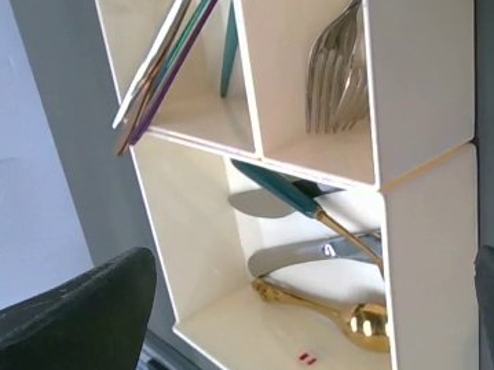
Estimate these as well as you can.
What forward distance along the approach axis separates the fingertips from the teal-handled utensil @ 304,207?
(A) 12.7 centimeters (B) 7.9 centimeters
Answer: A
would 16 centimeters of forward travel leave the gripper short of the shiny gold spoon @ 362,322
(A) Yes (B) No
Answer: B
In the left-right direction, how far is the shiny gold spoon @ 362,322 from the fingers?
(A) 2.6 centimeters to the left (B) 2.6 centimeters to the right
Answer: B
